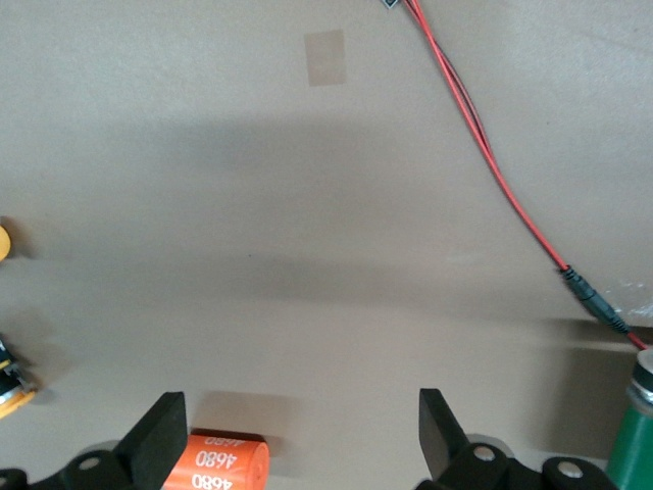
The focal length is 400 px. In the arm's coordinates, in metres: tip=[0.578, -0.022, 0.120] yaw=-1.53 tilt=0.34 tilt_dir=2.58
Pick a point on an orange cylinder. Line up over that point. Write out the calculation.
Orange cylinder: pixel (214, 463)
Where the gripper would land: (349, 272)
Gap right in the image ≈ -0.108 m
Gap up in the image ≈ -0.165 m
Image right, in the arm's axes = (cos(yaw), sin(yaw)) = (cos(-1.53), sin(-1.53)) = (0.041, -0.999)
Image up, in the arm's axes = (-sin(yaw), cos(yaw)) = (0.999, 0.041)
Move = gap right × image right + gap up × image up = -0.108 × (0.041, -0.999) + (-0.165) × (0.999, 0.041) = (-0.169, 0.101) m
Goal = tip + move = (0.578, -0.022) + (-0.169, 0.101) = (0.409, 0.079) m
Length of the move = √((-0.169)² + 0.101²) = 0.197 m
Lined up to begin with (within 0.02 m)? 0.197 ≥ 0.02, so no
